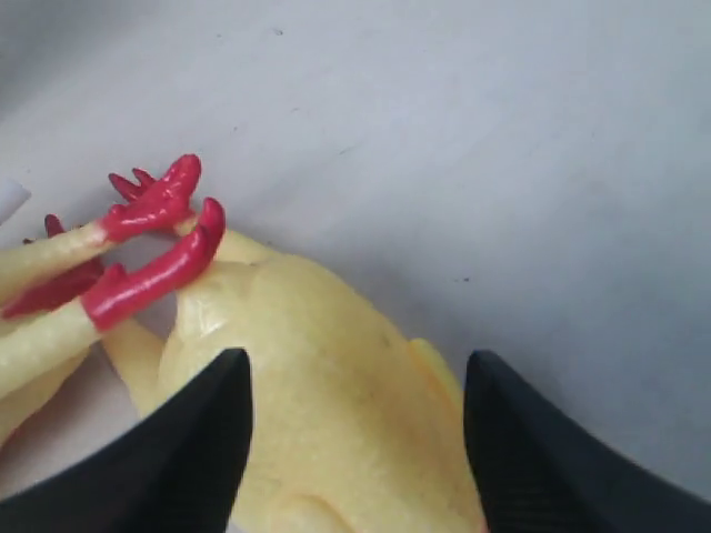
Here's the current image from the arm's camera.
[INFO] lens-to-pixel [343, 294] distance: 176 millimetres.
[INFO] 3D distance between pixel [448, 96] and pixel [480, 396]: 239 millimetres.
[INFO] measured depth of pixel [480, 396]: 106 millimetres.
